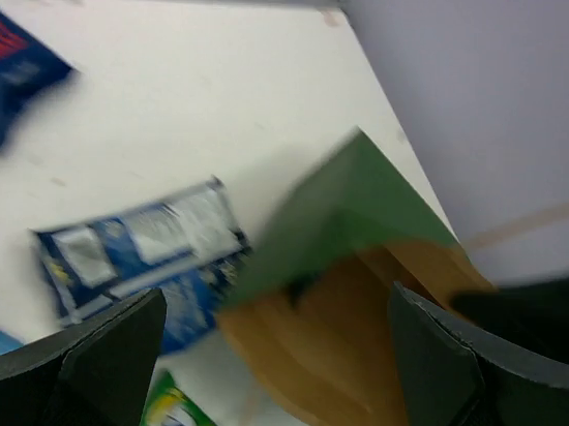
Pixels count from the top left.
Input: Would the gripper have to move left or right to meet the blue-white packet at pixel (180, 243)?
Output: left
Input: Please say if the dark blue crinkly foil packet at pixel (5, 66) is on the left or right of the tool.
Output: left
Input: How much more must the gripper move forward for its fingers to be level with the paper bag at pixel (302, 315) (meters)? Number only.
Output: 0.135
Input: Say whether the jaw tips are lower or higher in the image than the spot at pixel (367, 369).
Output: higher
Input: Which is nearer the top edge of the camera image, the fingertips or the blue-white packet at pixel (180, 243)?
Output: the blue-white packet at pixel (180, 243)
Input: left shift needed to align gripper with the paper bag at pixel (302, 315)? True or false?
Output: false
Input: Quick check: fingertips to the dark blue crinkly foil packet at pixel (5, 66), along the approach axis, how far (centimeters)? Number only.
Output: 25.5
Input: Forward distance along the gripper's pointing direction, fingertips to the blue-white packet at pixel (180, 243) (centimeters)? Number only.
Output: 17.9
